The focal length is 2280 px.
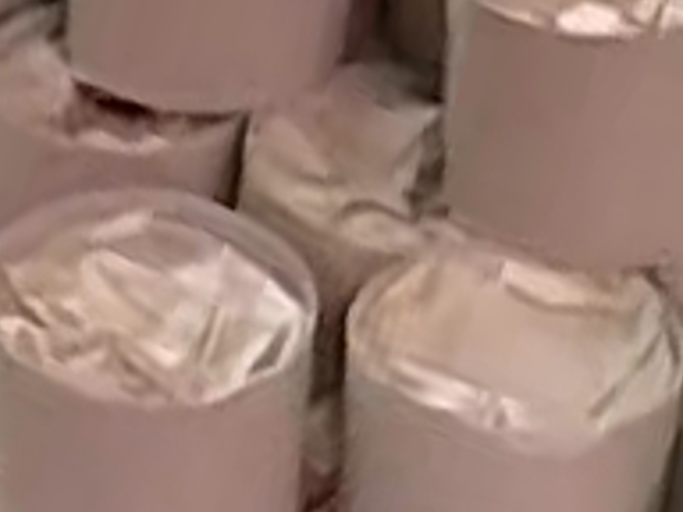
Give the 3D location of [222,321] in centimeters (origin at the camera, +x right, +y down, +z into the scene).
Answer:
(-3.4, 1.9, 64.6)

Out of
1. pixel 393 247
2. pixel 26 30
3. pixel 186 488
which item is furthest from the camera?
pixel 26 30

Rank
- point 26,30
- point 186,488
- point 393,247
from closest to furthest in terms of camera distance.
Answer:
point 186,488
point 393,247
point 26,30

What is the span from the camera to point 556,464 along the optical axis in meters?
0.609

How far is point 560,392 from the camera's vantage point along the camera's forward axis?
629 mm

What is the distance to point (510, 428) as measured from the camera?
610 mm

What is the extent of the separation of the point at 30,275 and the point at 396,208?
0.385 ft

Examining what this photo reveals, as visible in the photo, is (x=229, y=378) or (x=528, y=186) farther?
(x=528, y=186)

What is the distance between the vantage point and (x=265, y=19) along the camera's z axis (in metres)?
0.719

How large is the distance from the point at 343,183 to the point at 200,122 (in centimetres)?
4.8

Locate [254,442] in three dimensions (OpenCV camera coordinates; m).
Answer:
(-0.023, 0.050, 0.607)

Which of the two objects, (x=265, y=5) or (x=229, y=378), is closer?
(x=229, y=378)

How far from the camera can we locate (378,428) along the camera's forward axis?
2.044ft

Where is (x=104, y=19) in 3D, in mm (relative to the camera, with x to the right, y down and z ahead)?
(-75, -75, 719)

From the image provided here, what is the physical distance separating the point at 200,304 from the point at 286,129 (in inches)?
3.59

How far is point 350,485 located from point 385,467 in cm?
1.8

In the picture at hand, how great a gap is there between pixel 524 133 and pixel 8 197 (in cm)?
15.7

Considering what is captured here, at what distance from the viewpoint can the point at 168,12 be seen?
2.318 ft

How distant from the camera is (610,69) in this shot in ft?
2.041

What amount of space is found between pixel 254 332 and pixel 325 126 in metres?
0.103

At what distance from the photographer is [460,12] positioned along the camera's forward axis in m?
0.641

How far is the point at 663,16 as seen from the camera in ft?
1.973
